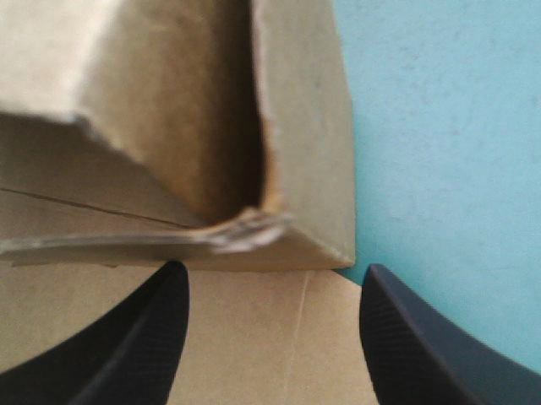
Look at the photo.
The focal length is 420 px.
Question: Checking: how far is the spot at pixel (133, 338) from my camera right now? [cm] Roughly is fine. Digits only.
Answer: 8

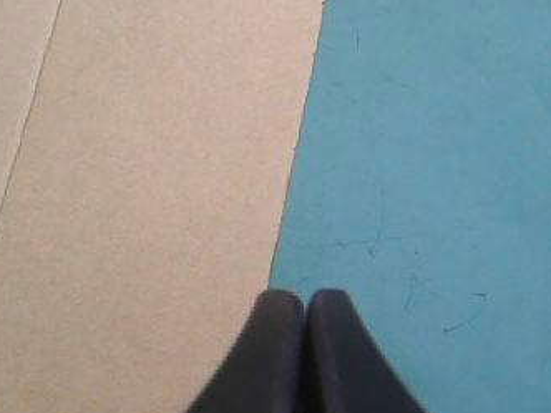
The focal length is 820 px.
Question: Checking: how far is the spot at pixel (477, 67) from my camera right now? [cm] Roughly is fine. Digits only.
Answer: 32

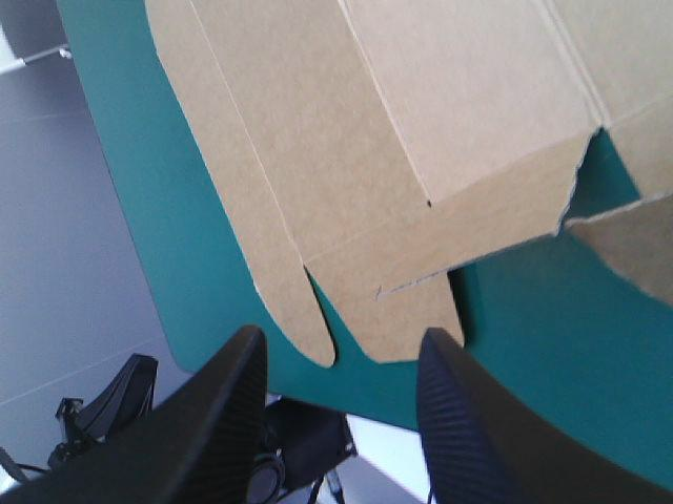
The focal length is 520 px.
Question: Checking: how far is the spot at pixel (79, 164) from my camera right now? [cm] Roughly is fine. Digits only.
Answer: 190

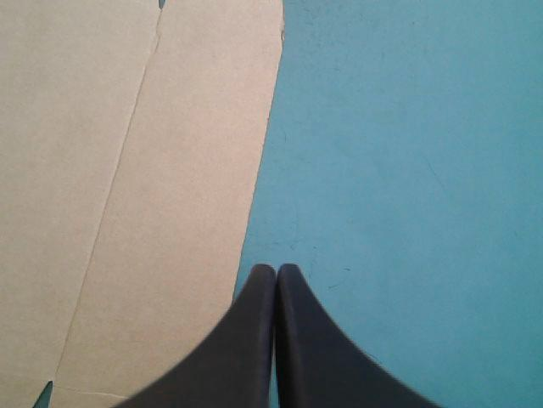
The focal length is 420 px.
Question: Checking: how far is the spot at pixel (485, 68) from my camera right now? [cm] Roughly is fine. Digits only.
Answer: 36

